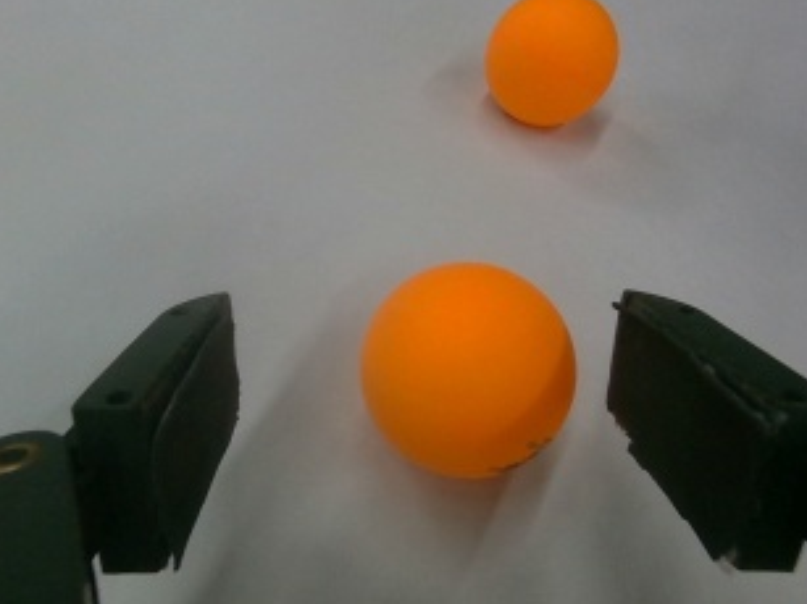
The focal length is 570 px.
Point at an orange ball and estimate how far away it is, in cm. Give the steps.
Pixel: (466, 355)
Opposite edges: (420, 273), (515, 464)
Size in pixels = √((515 − 420)² + (464 − 273)²) = 213 px
True size ≈ 3.7 cm
Depth = focal length × true size / size in pixels = 570 × 3.7 / 213 = 9.9 cm
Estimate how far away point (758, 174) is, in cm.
18.4
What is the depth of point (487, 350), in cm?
9.2
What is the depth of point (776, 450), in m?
0.06
